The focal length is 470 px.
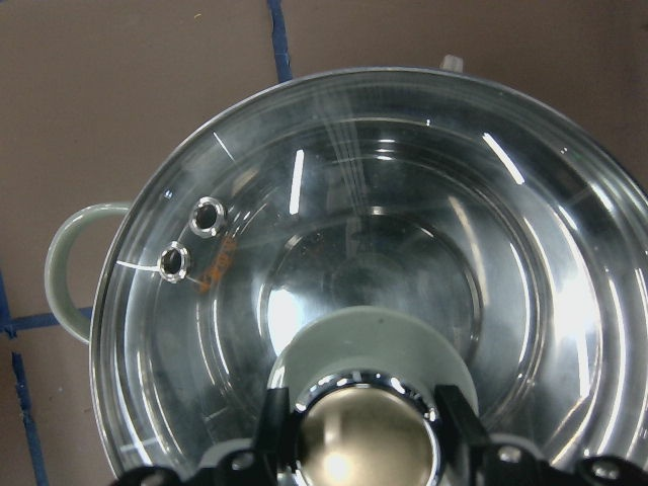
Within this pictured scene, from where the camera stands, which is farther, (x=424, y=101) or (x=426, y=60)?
(x=426, y=60)

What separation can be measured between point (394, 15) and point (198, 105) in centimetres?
14.5

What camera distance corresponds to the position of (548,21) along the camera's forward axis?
30.2 centimetres

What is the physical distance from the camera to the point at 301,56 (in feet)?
1.046

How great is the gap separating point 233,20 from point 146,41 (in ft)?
0.209

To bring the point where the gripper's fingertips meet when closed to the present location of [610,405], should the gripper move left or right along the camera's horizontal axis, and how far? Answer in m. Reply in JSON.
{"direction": "right", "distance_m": 0.109}

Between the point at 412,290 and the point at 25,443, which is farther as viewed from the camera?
the point at 25,443

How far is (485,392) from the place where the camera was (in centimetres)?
27.3

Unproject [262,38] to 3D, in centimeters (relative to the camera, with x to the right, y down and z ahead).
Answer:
(-4.3, -13.9, 32.1)

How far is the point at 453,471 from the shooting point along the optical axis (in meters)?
0.134

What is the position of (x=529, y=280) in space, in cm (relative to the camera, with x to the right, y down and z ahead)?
(10.8, 2.0, 25.0)

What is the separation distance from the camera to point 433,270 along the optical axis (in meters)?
0.284

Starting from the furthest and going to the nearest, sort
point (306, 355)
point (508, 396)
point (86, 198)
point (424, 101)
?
point (86, 198), point (508, 396), point (424, 101), point (306, 355)

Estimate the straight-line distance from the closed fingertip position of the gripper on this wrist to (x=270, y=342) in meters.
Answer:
0.138

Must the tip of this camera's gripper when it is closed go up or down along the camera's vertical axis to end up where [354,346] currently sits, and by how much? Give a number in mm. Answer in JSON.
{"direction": "up", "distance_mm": 24}

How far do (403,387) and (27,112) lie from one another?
34.3 cm

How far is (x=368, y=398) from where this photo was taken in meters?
0.135

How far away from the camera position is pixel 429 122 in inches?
8.05

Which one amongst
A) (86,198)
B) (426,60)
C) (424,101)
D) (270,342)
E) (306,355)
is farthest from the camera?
(86,198)

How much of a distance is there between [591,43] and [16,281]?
43.7 centimetres

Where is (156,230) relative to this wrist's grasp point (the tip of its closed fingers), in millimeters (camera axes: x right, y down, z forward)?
(-86, -63, 47)

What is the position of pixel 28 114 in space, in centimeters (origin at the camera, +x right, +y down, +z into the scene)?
(-21.6, -9.3, 34.1)

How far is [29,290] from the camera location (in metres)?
0.353

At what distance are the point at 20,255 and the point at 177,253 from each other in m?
0.206

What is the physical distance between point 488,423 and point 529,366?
0.040 metres

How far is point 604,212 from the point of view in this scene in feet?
0.615
